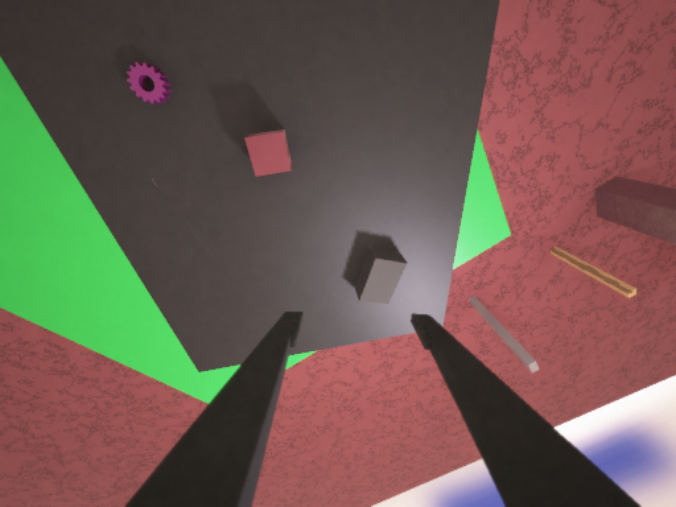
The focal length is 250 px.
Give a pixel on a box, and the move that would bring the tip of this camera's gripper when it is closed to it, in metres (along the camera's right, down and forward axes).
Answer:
(379, 276), offset (0.041, 0.001, 0.186)

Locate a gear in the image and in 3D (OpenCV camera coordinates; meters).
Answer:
(141, 87), at (-0.149, -0.126, 0.189)

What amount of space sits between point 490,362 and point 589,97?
197.0 centimetres

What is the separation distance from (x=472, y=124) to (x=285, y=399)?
2267 mm

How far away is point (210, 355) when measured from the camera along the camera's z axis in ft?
1.156

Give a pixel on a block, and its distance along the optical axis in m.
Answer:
(268, 152), 0.204 m

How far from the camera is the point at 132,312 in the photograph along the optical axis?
300 mm

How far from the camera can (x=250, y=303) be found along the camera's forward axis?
1.037 feet

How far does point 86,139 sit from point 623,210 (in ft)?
6.863

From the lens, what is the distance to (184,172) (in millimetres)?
230

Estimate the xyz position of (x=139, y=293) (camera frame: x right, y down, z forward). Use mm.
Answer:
(-232, 47, 289)

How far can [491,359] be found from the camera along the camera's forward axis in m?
2.150

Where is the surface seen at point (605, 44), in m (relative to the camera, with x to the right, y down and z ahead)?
(1.144, -0.895, 1.060)

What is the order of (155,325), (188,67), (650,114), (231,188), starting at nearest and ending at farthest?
1. (188,67)
2. (231,188)
3. (155,325)
4. (650,114)

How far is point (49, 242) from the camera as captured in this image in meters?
0.246

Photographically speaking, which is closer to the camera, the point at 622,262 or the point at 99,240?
the point at 99,240

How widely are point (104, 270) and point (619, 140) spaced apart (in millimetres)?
2094

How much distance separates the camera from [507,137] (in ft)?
3.944

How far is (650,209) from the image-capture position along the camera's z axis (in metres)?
1.211

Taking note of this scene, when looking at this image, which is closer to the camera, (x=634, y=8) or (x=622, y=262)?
(x=634, y=8)
